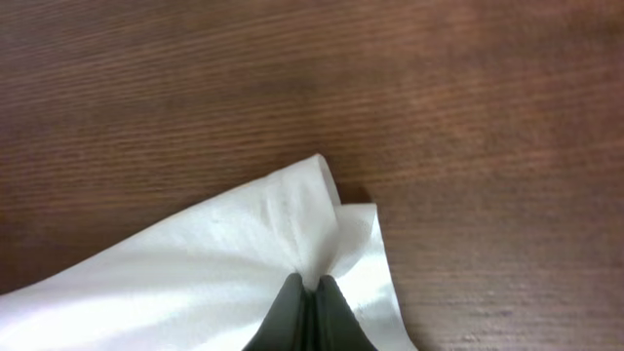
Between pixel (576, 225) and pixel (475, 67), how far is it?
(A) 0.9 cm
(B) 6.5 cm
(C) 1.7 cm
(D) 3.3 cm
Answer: (B)
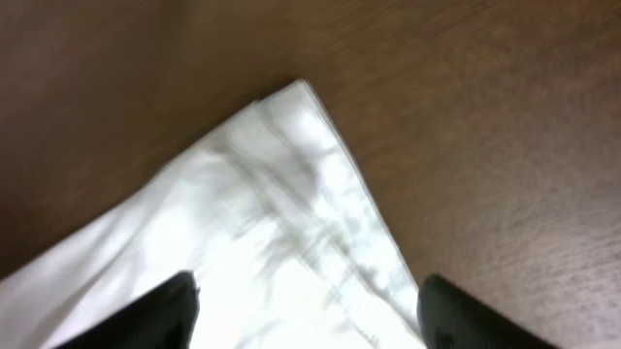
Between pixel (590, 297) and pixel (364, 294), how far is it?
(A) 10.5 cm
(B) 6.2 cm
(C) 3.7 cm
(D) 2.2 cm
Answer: (A)
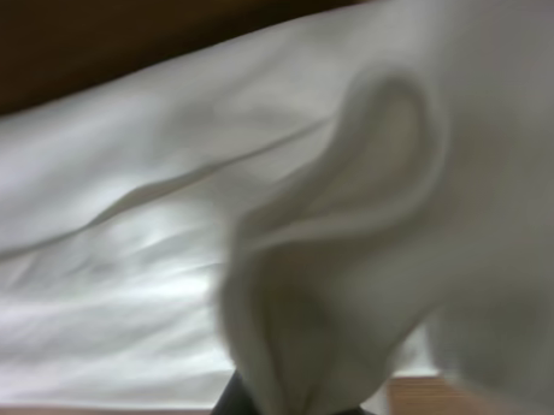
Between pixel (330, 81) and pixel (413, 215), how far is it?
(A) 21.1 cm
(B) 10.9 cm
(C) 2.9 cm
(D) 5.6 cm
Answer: (D)
